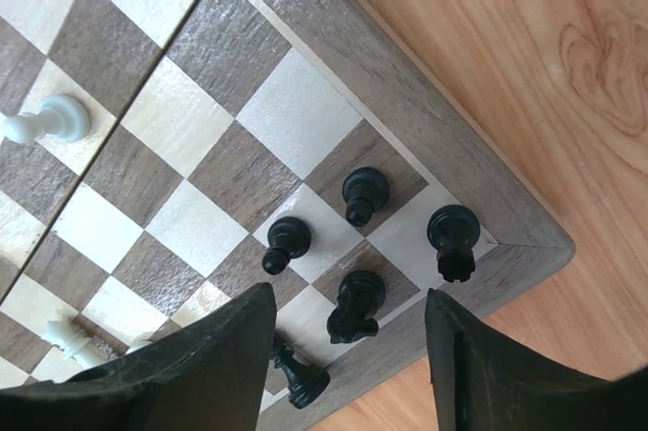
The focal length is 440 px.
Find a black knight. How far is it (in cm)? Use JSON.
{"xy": [356, 304], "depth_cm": 15.2}
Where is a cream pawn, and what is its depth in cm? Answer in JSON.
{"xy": [47, 122], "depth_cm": 13.8}
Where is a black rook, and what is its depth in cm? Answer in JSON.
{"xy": [453, 242], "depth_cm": 13.4}
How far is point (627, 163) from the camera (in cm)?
15.8
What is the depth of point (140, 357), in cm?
8.7
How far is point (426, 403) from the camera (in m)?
0.229
